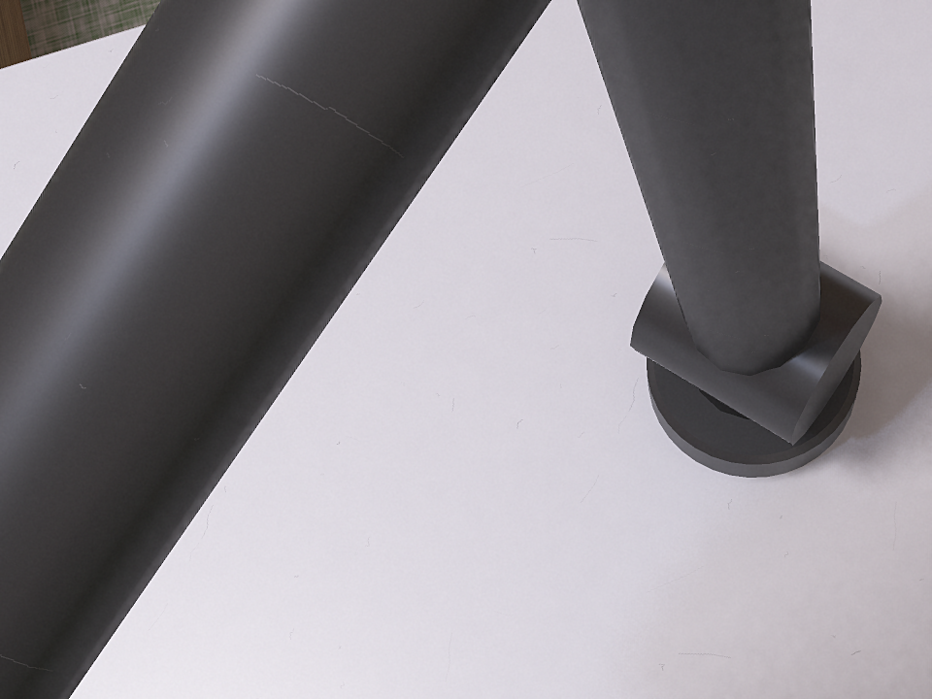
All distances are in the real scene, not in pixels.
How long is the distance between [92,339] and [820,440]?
0.66 metres

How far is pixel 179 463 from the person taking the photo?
0.40 meters

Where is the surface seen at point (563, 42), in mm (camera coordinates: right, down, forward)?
(58, -183, 1109)

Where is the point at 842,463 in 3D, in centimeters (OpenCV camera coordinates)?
(20.4, 6.2, 100.7)

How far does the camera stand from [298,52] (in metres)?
0.36

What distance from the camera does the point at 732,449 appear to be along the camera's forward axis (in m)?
0.98

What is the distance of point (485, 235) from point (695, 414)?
0.17 metres

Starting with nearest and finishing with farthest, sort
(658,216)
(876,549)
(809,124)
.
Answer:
(809,124) < (658,216) < (876,549)

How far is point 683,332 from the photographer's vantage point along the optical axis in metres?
0.91

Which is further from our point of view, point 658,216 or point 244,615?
point 244,615

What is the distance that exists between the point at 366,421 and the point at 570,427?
4.53 inches

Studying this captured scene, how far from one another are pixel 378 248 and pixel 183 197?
5.0cm

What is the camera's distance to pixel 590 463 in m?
1.02

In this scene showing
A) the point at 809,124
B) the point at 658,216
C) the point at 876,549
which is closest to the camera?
the point at 809,124

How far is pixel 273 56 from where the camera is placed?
1.177 feet

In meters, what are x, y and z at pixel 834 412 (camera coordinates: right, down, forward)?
(0.194, 0.033, 0.981)

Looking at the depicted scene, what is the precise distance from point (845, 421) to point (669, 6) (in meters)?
0.56

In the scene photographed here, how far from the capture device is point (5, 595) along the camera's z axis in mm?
397

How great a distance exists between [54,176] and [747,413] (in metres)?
0.58

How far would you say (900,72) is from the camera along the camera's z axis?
1.07m

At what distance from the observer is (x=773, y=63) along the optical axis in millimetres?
532

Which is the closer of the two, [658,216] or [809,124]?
[809,124]

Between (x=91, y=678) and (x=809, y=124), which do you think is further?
(x=91, y=678)
